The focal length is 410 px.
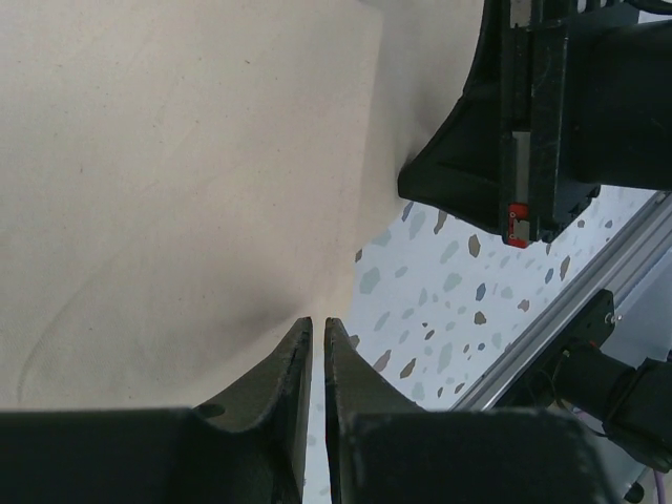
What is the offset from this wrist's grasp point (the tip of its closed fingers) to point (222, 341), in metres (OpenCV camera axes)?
(-0.053, 0.020, 0.060)

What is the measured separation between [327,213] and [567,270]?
0.998ft

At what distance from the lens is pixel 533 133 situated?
14.8 centimetres

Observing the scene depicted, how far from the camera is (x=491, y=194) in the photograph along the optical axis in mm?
196

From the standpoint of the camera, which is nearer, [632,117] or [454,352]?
[632,117]

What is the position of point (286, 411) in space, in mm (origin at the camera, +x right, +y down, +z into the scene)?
(-10, 27, 71)

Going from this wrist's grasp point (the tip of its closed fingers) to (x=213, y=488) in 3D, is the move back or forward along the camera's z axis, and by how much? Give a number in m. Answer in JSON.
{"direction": "back", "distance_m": 0.112}

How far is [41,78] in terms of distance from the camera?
0.480 feet

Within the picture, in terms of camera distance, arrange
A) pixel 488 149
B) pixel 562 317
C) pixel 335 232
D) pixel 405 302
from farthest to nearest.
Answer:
pixel 562 317, pixel 405 302, pixel 335 232, pixel 488 149

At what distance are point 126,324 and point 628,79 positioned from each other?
0.214 meters

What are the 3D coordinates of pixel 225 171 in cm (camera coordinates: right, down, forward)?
(-5.5, -3.9, 19.2)

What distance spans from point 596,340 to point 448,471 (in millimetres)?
536

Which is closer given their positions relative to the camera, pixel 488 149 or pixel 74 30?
pixel 74 30

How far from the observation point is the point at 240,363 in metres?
0.223

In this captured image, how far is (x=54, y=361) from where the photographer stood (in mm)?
168

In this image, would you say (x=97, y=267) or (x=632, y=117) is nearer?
(x=632, y=117)

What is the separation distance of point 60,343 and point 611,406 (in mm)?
435

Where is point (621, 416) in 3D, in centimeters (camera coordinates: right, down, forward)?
(24.8, 14.3, 36.0)

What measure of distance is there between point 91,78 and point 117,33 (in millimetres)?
20

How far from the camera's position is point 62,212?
16.2cm

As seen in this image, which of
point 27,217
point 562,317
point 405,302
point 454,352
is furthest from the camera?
point 562,317

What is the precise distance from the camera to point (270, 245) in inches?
8.36

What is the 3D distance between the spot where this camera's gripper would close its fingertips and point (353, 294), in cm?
11.9

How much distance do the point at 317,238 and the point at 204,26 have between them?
0.376ft

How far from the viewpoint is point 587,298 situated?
17.68 inches

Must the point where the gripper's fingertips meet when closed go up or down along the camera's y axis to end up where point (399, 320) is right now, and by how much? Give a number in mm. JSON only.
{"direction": "down", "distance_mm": 23}

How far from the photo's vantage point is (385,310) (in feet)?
0.946
